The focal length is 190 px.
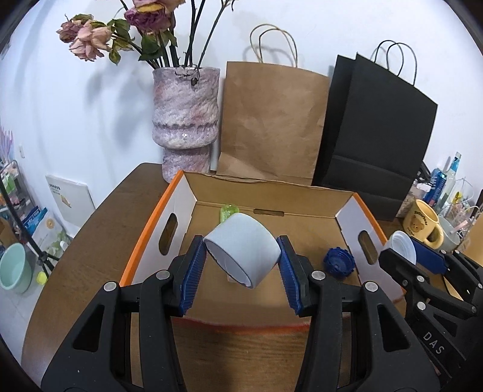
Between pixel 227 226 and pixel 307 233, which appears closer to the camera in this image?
pixel 227 226

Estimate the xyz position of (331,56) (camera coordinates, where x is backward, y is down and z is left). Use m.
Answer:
(-0.279, -0.282, -0.190)

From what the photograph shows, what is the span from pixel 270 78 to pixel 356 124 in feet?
0.566

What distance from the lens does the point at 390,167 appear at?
289 mm

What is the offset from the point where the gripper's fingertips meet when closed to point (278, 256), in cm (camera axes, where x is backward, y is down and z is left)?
(3.5, 0.0, -2.1)

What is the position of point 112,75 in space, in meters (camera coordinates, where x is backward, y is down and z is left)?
(-0.328, -0.302, 0.334)

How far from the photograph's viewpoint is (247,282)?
10.6 centimetres

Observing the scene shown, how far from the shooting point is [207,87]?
26.7 cm

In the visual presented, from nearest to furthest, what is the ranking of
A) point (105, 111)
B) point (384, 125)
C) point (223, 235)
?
point (223, 235), point (384, 125), point (105, 111)

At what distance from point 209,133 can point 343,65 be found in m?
0.287

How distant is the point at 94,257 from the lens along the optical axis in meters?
0.201

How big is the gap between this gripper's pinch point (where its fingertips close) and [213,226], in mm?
169

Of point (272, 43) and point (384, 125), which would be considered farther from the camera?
point (272, 43)

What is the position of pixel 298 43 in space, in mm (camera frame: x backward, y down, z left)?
(-275, -301, -116)

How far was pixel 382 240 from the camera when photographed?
0.211 meters

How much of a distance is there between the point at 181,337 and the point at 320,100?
41.5cm

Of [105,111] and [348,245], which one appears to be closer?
[348,245]

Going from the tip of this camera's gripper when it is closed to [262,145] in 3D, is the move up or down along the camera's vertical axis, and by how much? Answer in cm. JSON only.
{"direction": "up", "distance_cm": 12.3}

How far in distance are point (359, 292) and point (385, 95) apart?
1.110 feet

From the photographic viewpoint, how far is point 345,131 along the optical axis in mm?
272

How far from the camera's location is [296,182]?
36.6 cm

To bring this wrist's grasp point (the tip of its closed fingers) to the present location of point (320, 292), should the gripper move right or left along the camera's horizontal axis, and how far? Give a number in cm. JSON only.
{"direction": "right", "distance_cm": 3.2}

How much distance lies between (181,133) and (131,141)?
24.8 centimetres

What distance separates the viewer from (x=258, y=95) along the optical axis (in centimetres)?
30.8

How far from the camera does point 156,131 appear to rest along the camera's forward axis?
29.7cm

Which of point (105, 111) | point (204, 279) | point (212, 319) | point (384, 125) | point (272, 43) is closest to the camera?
point (212, 319)

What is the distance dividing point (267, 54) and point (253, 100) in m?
0.113
